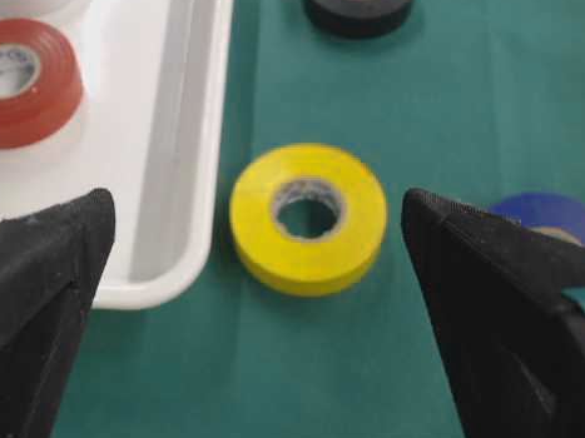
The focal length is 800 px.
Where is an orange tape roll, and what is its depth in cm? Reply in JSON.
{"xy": [8, 83], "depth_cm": 44.0}
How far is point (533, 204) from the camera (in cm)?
38.2
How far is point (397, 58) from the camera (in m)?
0.45
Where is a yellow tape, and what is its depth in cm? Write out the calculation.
Position in the image: (323, 264)
Edge pixels: (231, 220), (386, 220)
Span in pixels = 386 - 231 = 155 px
Actual span: about 7.3 cm
Distance = focal length * actual span / span in pixels = 800 * 7.3 / 155 = 37.7 cm
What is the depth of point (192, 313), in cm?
37.4
